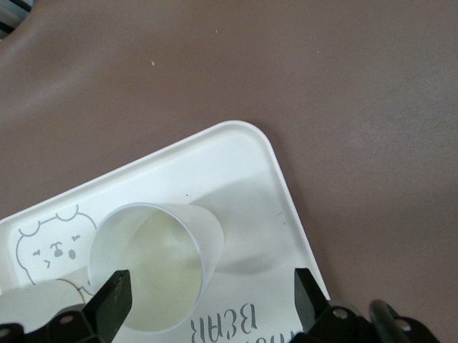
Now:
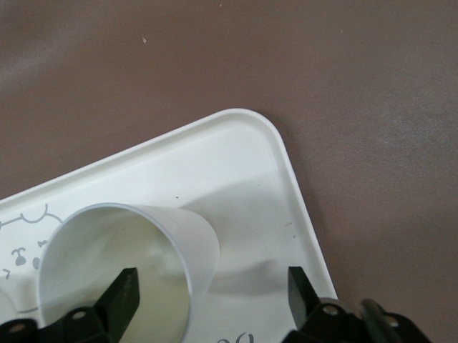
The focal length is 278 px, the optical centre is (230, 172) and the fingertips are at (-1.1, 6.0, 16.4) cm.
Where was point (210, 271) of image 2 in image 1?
[216, 255]
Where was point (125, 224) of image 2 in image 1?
[148, 218]
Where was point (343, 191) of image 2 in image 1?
[323, 185]
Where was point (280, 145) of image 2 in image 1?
[269, 150]
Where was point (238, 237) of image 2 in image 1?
[239, 226]
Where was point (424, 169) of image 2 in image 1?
[387, 165]
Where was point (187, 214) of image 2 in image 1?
[196, 209]
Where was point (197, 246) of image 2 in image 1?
[205, 233]
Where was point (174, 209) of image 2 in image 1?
[186, 205]
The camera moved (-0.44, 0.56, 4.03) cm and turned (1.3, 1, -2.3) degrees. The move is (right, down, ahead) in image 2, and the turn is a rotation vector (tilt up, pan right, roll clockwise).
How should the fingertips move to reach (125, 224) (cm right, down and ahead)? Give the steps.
Same point in image 1: (148, 218)
Lens distortion: small, but there's too little parallax to triangulate reliably
Depth ≈ 17.4 cm
Right of the camera = (x - centre x) × depth / focal length = (125 - 230) × 17.4 / 278 = -6.6 cm
Down from the camera = (y - centre y) × depth / focal length = (224 - 172) × 17.4 / 278 = 3.3 cm
From the fingertips = (right, down, depth) - fingertips = (-6.6, 3.3, 17.4) - (-1.1, 6.0, 16.4) = (-5.5, -2.7, 1.0) cm
Between the fingers? no
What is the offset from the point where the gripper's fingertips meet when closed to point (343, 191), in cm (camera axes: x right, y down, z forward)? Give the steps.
Same point in image 1: (323, 185)
Lens distortion: small
Corrected for the turn = (323, 185) rotated by (-1.3, -1, 2.3) degrees = (317, 195)
Disparity in x = 317 - 343 = -26 px
Pixels from centre = 317 - 230 = 87 px
Depth = (focal length × move right - pixels from centre × move ahead) / disparity = (278 × (-0.44) - 87 × 4.03) / (-26) = (-122.32 - 350.61) / (-26) = -472.93 / (-26) = 18.2 cm
Right of the camera = (x - centre x) × depth / focal length = (343 - 230) × 18.2 / 278 = 7.4 cm
Down from the camera = (y - centre y) × depth / focal length = (191 - 172) × 18.2 / 278 = 1.2 cm
From the fingertips = (right, down, depth) - fingertips = (7.4, 1.2, 18.2) - (-1.1, 6.0, 16.4) = (8.5, -4.8, 1.8) cm
Between the fingers? no
